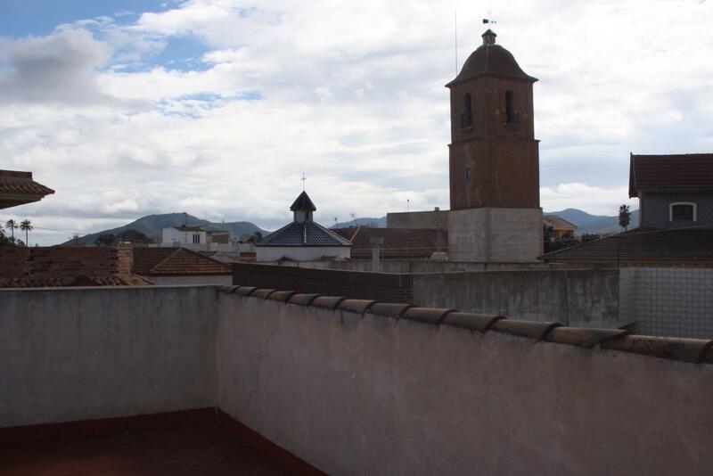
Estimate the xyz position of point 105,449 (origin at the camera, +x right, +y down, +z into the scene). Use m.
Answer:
(-2.89, 2.43, 7.54)

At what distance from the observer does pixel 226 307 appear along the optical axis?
8.35 metres

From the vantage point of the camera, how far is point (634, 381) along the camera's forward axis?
3258 millimetres

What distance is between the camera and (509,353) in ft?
13.2

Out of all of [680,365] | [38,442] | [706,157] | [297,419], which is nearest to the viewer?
[680,365]

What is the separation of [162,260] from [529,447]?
23577mm

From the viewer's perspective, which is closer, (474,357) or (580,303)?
(474,357)

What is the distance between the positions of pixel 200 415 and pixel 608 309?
896cm

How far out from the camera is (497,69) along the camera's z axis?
38.0 metres

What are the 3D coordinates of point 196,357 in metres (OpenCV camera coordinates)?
(-2.09, 1.55, 8.56)

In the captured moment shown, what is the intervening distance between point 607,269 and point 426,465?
10225 mm

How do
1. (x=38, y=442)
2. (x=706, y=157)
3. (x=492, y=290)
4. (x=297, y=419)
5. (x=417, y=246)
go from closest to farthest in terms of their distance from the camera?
1. (x=297, y=419)
2. (x=38, y=442)
3. (x=492, y=290)
4. (x=706, y=157)
5. (x=417, y=246)

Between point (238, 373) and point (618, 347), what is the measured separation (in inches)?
215

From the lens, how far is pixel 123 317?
824 centimetres

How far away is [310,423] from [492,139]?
33393 mm

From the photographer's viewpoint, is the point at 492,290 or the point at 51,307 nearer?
the point at 51,307

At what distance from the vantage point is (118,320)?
27.0 feet

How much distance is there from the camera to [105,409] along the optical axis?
8.12 meters

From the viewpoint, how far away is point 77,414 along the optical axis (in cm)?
802

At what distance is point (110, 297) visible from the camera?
323 inches

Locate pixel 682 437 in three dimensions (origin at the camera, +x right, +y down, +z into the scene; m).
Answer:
(1.50, 0.92, 3.02)

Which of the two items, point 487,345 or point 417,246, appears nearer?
point 487,345

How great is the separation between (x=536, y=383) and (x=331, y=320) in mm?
2507
